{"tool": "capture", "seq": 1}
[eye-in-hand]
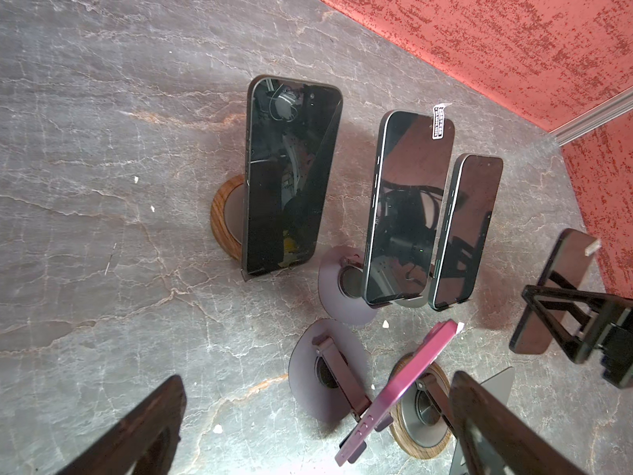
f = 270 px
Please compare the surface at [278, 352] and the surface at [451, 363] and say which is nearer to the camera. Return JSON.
{"estimate": "surface at [278, 352]"}
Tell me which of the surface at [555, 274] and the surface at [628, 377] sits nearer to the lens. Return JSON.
{"estimate": "surface at [628, 377]"}
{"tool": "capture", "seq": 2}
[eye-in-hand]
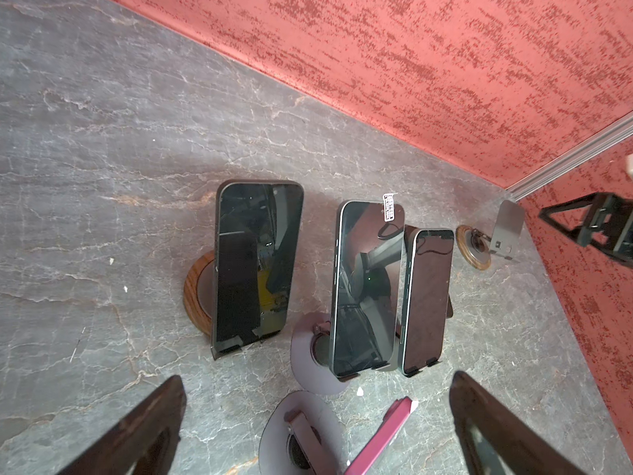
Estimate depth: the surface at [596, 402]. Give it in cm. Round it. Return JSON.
{"estimate_cm": 53}
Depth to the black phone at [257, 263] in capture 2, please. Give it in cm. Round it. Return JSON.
{"estimate_cm": 22}
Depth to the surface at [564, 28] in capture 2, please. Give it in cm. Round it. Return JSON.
{"estimate_cm": 45}
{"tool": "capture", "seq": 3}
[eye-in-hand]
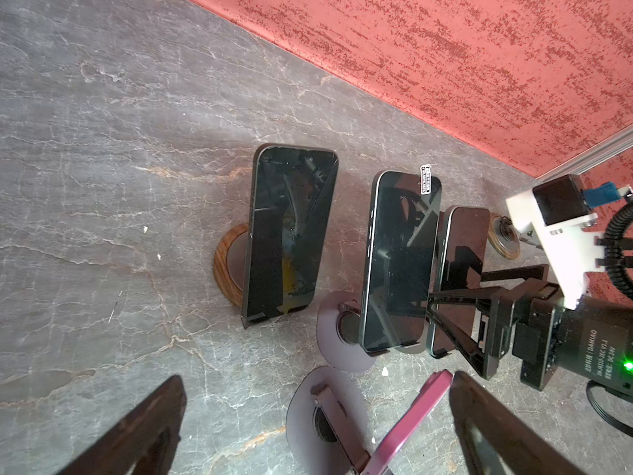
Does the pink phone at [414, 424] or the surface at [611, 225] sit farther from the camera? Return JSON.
{"estimate": "surface at [611, 225]"}
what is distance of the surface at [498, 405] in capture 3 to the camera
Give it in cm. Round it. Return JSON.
{"estimate_cm": 8}
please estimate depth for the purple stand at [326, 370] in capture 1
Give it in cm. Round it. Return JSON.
{"estimate_cm": 26}
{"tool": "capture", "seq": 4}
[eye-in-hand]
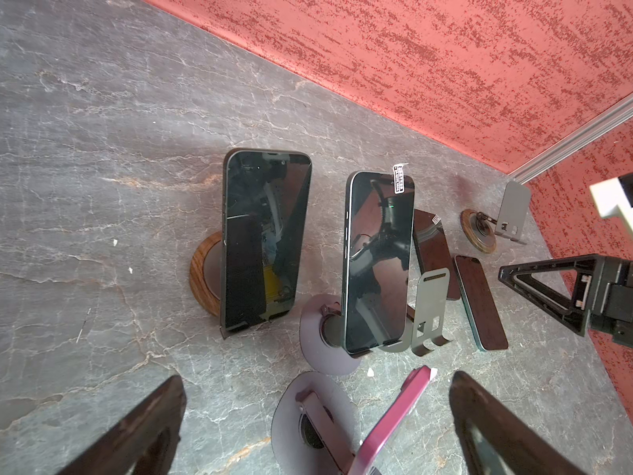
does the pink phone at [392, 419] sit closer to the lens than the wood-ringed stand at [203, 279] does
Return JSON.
{"estimate": true}
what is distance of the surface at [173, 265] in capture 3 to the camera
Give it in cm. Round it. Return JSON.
{"estimate_cm": 26}
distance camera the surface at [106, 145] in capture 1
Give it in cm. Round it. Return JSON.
{"estimate_cm": 24}
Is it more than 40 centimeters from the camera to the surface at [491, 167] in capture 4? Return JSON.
{"estimate": true}
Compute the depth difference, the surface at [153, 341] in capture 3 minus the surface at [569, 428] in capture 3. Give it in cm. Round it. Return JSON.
{"estimate_cm": -18}
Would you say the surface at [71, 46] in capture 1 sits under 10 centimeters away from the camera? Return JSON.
{"estimate": false}
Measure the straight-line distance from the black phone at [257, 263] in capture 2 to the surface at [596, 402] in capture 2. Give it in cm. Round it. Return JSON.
{"estimate_cm": 74}
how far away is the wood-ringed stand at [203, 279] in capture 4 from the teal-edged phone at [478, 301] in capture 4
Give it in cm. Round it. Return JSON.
{"estimate_cm": 42}
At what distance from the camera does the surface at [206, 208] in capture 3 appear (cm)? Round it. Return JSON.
{"estimate_cm": 29}
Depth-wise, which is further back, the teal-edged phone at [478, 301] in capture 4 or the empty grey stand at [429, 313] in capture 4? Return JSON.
{"estimate": "teal-edged phone"}
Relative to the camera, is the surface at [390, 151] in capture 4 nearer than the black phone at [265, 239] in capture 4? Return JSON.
{"estimate": false}
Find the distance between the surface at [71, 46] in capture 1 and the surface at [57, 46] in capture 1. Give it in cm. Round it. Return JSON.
{"estimate_cm": 1}
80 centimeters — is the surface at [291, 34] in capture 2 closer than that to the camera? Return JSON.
{"estimate": true}
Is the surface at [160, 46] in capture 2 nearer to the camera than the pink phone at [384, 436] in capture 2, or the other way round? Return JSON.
{"estimate": "pink phone at [384, 436] in capture 2"}
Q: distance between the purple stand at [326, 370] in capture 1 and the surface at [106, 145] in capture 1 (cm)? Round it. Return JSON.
{"estimate_cm": 28}
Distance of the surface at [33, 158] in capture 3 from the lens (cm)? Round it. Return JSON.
{"estimate_cm": 24}
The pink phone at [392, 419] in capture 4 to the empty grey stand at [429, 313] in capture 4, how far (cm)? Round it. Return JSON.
{"estimate_cm": 17}
